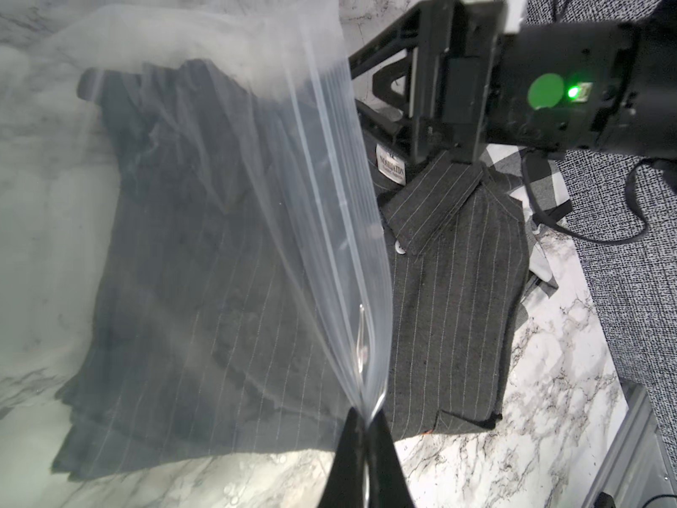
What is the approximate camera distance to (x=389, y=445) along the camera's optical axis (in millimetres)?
73

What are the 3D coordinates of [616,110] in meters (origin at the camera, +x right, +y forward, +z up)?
(0.127, 0.120, 0.061)

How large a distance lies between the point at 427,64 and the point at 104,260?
0.632ft

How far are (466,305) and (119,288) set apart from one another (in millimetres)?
235

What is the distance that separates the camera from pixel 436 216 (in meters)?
0.234

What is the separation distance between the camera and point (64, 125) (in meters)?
0.167

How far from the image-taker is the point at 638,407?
42.1 centimetres

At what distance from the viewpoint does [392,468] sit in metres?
0.065

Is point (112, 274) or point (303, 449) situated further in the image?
point (303, 449)

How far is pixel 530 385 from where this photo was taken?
12.40 inches

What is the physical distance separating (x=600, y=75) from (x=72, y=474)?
0.998 ft

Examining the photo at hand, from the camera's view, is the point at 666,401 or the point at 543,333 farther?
the point at 666,401

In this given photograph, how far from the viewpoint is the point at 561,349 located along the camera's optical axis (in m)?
0.352

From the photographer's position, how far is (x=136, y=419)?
0.161m

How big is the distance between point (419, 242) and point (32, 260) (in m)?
0.233

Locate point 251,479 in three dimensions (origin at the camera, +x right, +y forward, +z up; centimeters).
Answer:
(-5.4, 18.1, -13.3)

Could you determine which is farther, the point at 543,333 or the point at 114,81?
the point at 543,333

